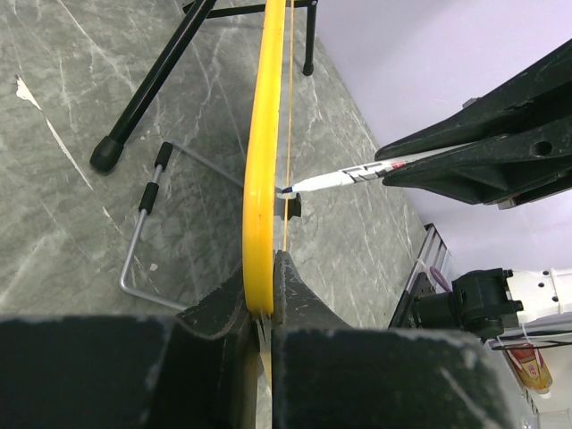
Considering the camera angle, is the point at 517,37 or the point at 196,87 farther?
the point at 517,37

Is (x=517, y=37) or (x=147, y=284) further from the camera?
(x=517, y=37)

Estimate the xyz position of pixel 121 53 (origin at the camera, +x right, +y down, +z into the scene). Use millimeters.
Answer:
(-159, -159, 337)

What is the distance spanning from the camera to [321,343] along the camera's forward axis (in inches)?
1.30

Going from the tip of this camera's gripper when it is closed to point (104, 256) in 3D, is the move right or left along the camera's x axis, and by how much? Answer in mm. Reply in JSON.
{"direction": "left", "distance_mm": 128}

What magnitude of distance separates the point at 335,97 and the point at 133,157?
0.47 m

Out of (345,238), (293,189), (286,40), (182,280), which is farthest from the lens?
(286,40)

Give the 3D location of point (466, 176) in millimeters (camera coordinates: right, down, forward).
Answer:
(107, -24, 205)

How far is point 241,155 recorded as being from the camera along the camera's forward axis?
0.41 m

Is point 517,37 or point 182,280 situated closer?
point 182,280

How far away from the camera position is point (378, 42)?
0.71 metres

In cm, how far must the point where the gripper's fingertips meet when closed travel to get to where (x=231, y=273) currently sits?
19.7

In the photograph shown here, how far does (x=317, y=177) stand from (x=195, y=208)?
0.17m

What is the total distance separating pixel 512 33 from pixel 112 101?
2.165 feet

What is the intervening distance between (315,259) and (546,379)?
804 millimetres

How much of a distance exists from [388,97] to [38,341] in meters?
0.79

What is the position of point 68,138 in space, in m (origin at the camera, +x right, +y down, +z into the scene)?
(-0.169, -0.061, 0.270)

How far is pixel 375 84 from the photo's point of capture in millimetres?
740

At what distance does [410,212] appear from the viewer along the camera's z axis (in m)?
0.74

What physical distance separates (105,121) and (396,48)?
606 millimetres

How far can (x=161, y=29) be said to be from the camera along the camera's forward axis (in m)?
0.39

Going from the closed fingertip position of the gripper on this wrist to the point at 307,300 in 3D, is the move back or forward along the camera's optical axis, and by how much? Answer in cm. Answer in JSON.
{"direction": "back", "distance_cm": 5.9}

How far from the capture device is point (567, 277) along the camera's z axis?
437 millimetres

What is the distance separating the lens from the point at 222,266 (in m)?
0.33

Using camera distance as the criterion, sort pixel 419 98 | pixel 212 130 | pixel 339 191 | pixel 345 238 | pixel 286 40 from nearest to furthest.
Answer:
pixel 212 130
pixel 345 238
pixel 339 191
pixel 286 40
pixel 419 98

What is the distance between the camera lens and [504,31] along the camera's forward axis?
0.61 meters

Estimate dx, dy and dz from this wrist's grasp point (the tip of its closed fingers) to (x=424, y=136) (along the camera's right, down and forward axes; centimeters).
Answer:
(8.6, -6.4, 4.9)
